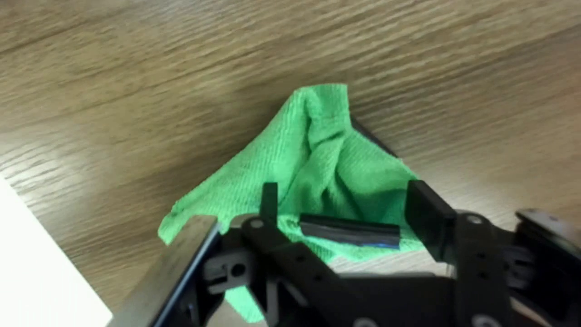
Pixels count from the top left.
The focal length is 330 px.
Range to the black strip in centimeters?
15

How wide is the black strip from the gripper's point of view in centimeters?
1

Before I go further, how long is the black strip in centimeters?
5

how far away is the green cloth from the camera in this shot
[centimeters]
17

